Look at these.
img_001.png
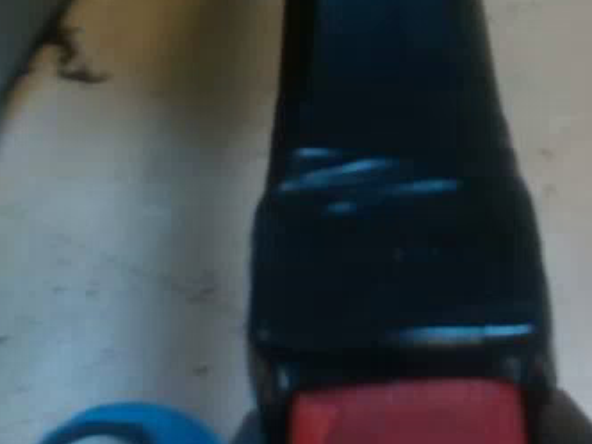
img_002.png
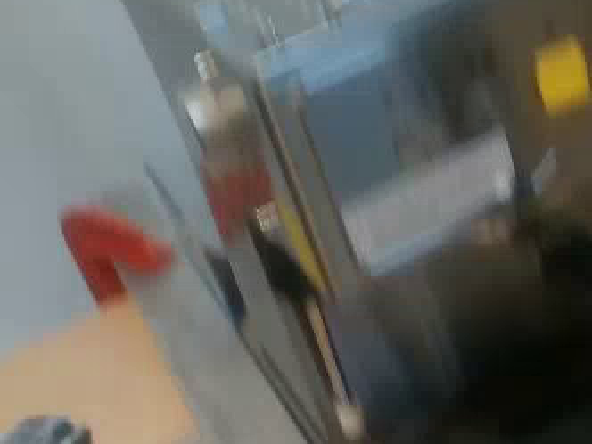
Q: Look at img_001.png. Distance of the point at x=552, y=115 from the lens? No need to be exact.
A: Roughly 29 cm.
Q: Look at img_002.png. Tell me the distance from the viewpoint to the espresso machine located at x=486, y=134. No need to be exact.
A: 39 cm.
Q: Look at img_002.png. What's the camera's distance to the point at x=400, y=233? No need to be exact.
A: That's 40 cm.
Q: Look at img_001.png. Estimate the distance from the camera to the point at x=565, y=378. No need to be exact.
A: About 26 cm from the camera.
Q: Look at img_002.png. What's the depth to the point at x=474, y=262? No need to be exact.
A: It's roughly 55 cm from the lens.
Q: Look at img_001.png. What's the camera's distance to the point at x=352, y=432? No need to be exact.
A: The camera is 9 cm from the point at x=352, y=432.
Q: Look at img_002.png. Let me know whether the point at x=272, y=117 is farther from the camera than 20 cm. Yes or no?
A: yes
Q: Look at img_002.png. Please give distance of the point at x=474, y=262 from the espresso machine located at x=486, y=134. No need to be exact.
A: ~17 cm
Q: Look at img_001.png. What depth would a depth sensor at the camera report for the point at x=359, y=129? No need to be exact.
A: 11 cm, roughly.
